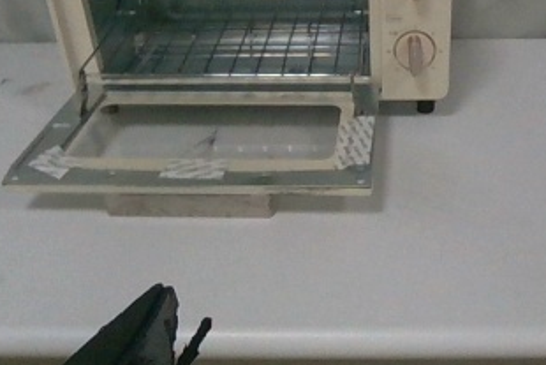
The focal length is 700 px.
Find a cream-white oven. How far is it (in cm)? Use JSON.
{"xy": [240, 13], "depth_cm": 77.7}
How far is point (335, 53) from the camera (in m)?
0.71
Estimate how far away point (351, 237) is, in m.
0.53
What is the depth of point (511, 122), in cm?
68.4
